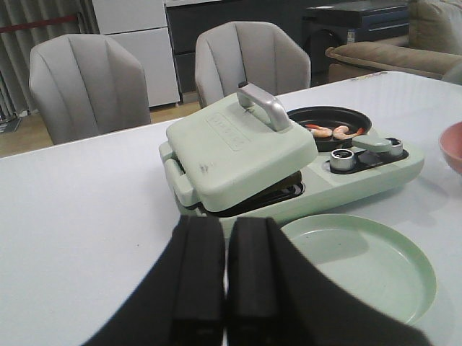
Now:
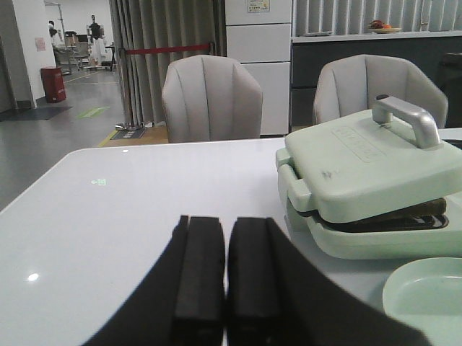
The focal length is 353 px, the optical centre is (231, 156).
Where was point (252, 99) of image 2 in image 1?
[133, 75]
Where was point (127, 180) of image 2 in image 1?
[6, 201]
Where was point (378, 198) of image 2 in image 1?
[247, 183]
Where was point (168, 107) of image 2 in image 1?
[40, 99]
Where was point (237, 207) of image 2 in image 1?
[132, 206]
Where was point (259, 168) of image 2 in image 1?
[149, 158]
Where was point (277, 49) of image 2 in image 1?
[151, 16]
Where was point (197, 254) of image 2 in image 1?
on the gripper
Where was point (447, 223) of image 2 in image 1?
[304, 189]
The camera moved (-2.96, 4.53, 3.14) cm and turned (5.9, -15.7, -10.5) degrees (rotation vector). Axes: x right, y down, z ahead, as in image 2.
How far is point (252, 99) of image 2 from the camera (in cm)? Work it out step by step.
Same point in image 1: (133, 75)
Lens distortion: small
Without the rotation = (133, 75) rotated by (-5.9, 15.7, 10.5) degrees = (245, 107)
Parallax in y = 107 − 99 = 8 px, too small to triangulate
Estimated depth ≈ 169.5 cm
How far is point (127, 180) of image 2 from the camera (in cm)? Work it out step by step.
Same point in image 1: (6, 201)
Lens distortion: small
Without the rotation = (6, 201) rotated by (-5.9, 15.7, 10.5) degrees = (115, 201)
Parallax in y = 201 − 180 = 21 px
Pixels from centre = 201 − 156 = 45 px
Depth = (focal length × move down − pixels from centre × move ahead) / parallax = (353 × 4.53 − 45 × 3.14) / 21 = (1599.09 − 141.3) / 21 = 1457.79 / 21 = 69.4 cm
